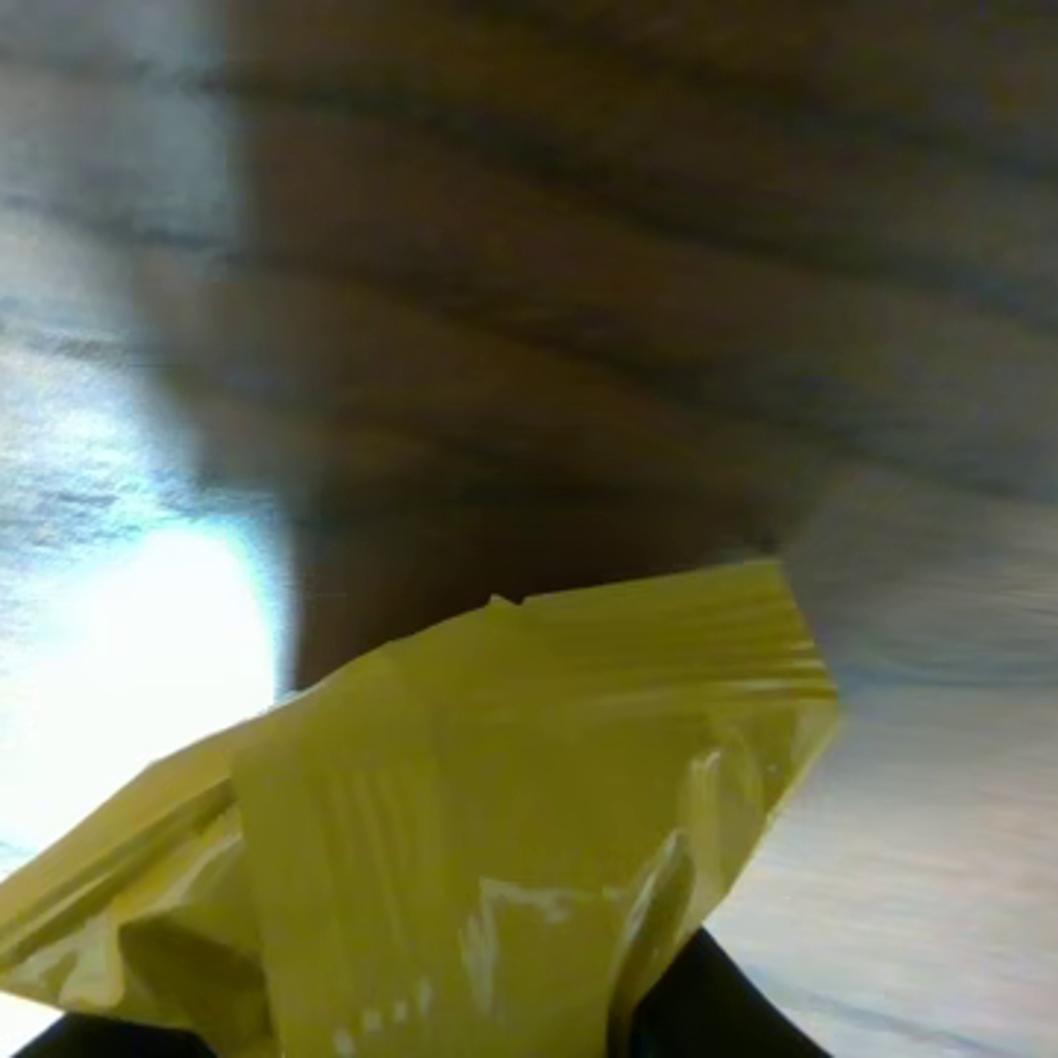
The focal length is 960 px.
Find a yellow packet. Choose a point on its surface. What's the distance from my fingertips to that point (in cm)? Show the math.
Where the fingertips would meet: pixel (412, 868), depth ~ 9.5 cm
Yellow packet: pixel (409, 877), depth ~ 6.2 cm
Ahead = object depth - fingertip depth = 6.2 - 9.5 = -3.3 cm
Right of the fingertips ~ 0.0 cm
Down from the fingertips ~ -1.1 cm
Total distance = sqrt(ahead**2 + right**2 + down**2) = sqrt((-3.3)**2 + 0.0**2 + (-1.1)**2) = 3.5 cm
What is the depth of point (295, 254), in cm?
6.7
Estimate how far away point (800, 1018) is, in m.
0.12
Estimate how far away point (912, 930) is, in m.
0.11
